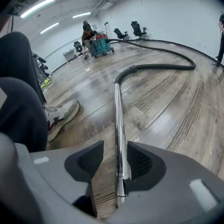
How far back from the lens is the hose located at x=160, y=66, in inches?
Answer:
14
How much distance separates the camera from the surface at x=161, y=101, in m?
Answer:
0.24
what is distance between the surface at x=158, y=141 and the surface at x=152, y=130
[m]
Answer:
0.04
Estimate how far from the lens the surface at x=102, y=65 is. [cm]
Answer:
67
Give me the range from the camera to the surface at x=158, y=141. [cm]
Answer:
17
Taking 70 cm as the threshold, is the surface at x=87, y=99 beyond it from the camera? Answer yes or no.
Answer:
No.
